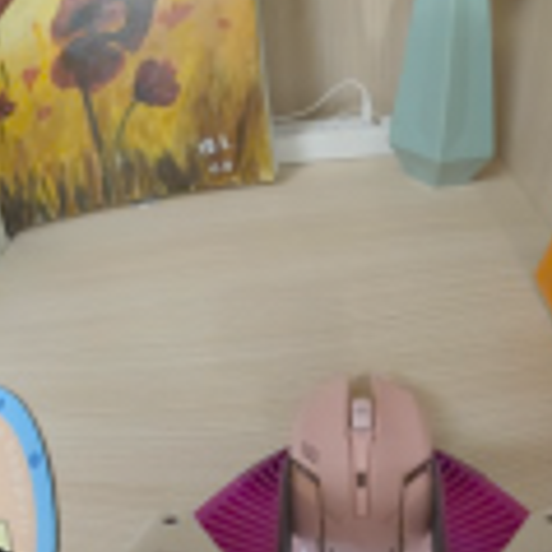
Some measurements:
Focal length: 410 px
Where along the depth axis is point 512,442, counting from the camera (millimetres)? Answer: ~174 millimetres.
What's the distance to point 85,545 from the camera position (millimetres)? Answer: ~170 millimetres.
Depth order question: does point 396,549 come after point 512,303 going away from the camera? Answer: No.
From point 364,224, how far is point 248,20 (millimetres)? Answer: ~198 millimetres.
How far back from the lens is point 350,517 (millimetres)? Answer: ~118 millimetres.
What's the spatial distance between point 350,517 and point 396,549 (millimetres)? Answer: ~21 millimetres.
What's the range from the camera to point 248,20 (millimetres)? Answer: ~285 millimetres.
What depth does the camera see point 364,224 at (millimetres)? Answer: ~317 millimetres.
